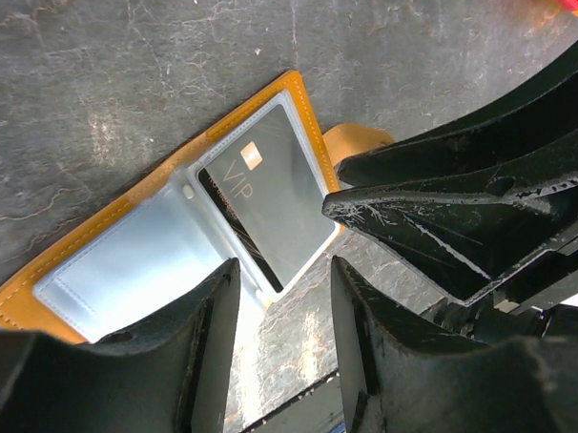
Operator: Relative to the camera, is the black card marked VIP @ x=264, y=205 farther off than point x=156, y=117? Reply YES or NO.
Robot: YES
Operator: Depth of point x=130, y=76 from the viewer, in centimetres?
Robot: I'd estimate 13.7 centimetres.
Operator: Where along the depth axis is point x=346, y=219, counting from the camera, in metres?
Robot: Its depth is about 0.181 metres.
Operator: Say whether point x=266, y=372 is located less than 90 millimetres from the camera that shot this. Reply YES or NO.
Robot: NO
